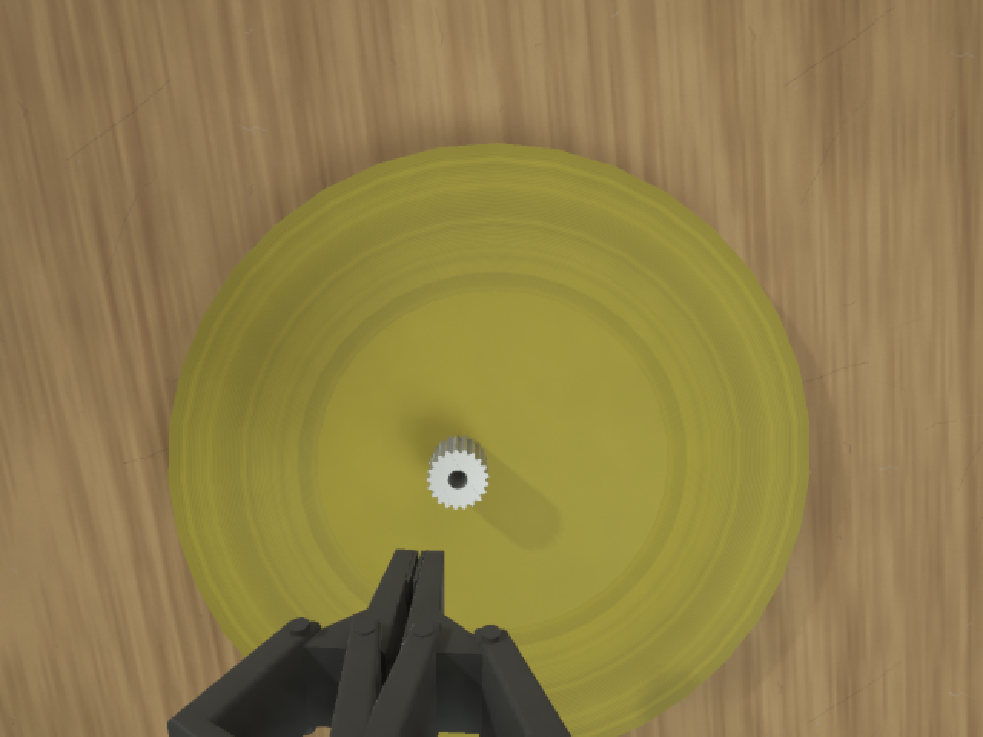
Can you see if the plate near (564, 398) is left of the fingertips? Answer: no
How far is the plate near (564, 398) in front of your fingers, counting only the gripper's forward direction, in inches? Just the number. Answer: 3.3
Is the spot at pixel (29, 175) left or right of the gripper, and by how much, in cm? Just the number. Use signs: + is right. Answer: -15.7
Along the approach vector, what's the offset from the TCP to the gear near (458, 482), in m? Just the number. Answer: 0.063
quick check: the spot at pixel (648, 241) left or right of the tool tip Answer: right
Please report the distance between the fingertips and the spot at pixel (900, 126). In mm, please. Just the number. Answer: 250
